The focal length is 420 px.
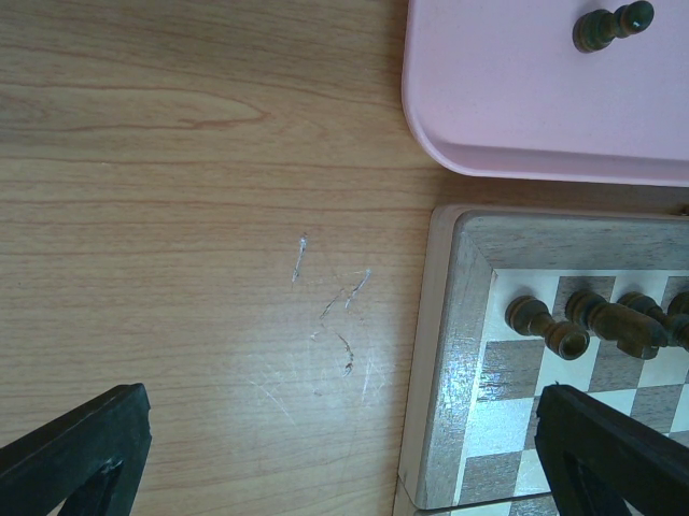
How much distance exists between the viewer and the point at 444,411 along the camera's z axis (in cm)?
18.7

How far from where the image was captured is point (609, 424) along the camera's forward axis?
0.070 m

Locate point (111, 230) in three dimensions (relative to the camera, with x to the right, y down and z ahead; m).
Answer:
(-0.086, -0.011, 0.158)

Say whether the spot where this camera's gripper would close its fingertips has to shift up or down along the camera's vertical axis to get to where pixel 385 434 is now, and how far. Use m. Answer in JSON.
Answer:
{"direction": "down", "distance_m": 0.055}

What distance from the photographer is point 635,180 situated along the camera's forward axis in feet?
0.620

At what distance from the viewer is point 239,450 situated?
196 mm

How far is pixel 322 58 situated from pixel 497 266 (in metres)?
0.107

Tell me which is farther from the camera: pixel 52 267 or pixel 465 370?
pixel 465 370

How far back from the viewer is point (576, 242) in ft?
0.586

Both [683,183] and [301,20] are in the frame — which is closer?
[301,20]

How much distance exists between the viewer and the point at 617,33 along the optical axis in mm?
163

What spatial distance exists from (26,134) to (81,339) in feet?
0.256

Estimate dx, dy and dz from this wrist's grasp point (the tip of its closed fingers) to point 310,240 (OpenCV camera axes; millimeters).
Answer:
(-13, -43, 82)

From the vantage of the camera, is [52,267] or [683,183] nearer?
[52,267]

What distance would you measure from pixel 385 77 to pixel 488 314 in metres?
0.106

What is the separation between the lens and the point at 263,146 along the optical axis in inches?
6.40

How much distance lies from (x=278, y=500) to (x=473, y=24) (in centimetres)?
23.4

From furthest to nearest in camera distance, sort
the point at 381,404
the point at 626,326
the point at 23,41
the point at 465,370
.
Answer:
the point at 381,404, the point at 465,370, the point at 626,326, the point at 23,41

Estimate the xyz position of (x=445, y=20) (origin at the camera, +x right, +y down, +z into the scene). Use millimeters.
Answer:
(41, -93, 163)

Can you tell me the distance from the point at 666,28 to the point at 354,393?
21.8cm

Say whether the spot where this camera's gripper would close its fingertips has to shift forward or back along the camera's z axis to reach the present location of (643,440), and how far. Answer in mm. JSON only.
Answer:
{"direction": "back", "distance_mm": 30}

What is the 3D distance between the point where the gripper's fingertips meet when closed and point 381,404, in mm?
120

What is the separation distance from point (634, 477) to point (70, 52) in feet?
0.613

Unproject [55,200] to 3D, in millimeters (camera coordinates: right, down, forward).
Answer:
(-103, -22, 151)

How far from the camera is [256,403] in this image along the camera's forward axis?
0.192 meters

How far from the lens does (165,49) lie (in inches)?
5.76

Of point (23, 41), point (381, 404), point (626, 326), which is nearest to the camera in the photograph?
point (23, 41)
